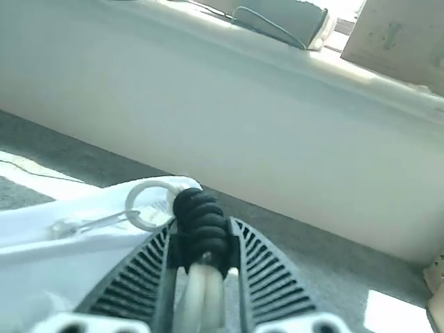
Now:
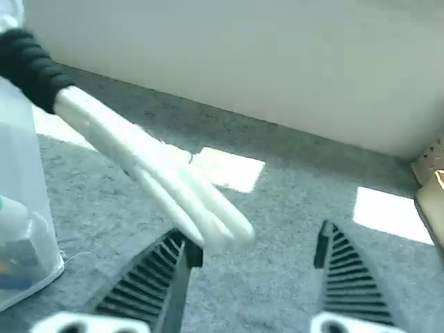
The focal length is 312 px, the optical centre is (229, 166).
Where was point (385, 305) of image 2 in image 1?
on the gripper
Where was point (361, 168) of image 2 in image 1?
[372, 270]
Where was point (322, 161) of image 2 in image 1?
[333, 260]
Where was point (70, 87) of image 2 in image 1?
moved
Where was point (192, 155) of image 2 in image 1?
hidden
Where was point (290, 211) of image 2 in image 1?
hidden
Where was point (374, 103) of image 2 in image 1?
[383, 207]
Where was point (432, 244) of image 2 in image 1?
out of view
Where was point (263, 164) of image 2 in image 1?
hidden
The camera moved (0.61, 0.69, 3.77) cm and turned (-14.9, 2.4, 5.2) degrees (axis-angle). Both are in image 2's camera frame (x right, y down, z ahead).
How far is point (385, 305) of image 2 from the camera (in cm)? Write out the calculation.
Same point in image 1: it moves with the camera, so can't triangulate
Depth by eye ≈ 8.0 cm
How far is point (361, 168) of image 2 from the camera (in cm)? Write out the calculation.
Same point in image 1: (372, 270)
Lens distortion: small
Corrected for the turn = (372, 270) rotated by (14.9, -2.4, -5.2) degrees = (355, 173)
Disparity in x = 355 - 361 = -6 px, too small to triangulate
Depth by eye ≈ 47.8 cm
